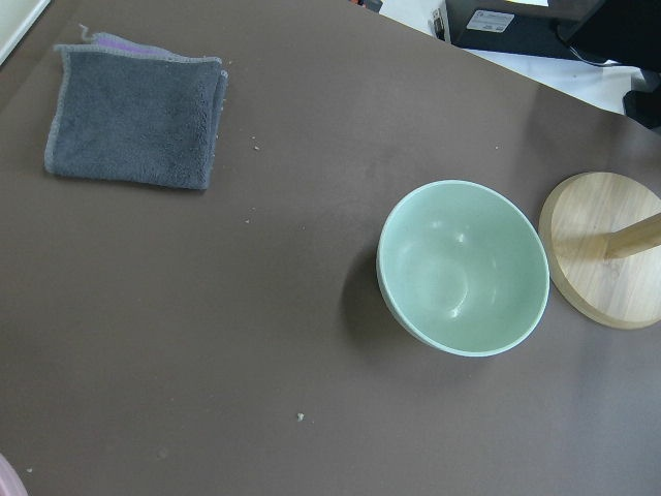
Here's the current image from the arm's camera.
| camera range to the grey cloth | 15.3 inches |
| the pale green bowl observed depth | 15.7 inches |
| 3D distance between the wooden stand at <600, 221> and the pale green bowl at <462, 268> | 6.0 inches |
